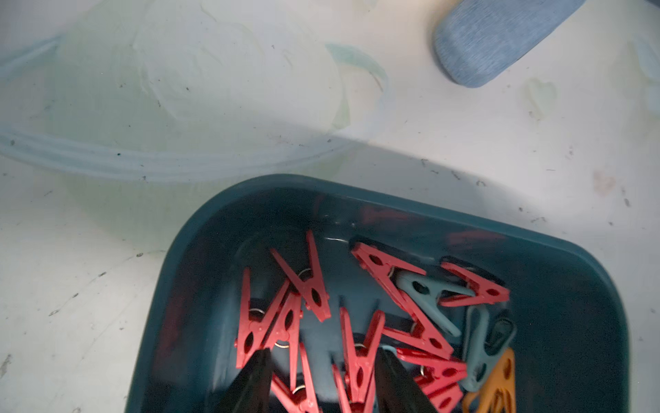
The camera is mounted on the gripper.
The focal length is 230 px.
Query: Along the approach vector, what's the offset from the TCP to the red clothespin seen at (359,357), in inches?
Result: around 1.5 in
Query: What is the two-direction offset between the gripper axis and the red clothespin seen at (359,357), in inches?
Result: right: 1.0 in / down: 2.3 in
